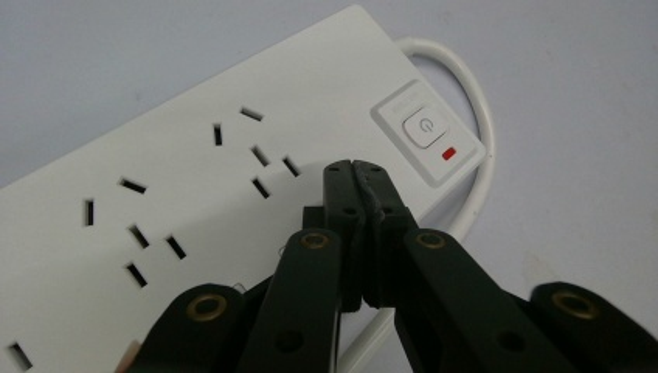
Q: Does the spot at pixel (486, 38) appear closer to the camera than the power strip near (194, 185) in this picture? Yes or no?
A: No
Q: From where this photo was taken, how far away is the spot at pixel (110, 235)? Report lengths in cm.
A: About 9.7 cm
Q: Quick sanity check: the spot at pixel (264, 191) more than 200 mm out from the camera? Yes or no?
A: No
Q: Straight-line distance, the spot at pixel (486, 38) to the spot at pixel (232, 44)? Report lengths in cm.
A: About 13.5 cm
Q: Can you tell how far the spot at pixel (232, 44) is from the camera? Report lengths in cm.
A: About 15.1 cm
